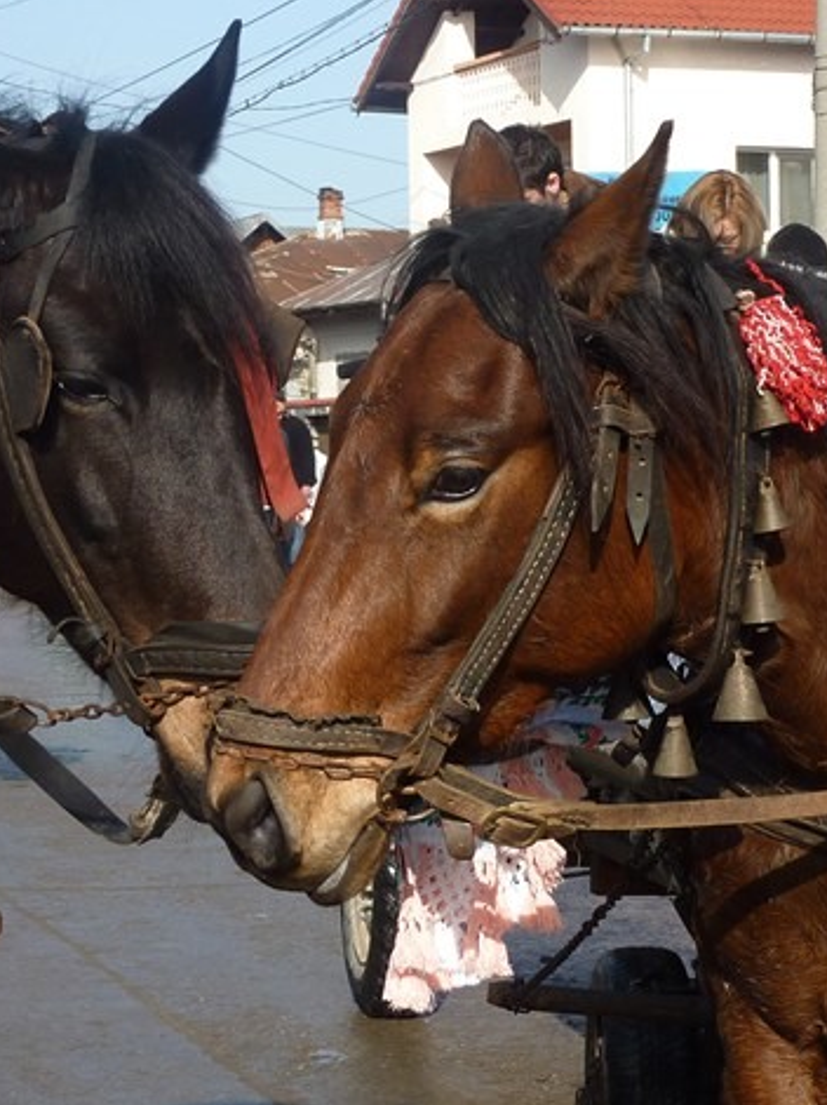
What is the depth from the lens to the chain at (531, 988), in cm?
465.0
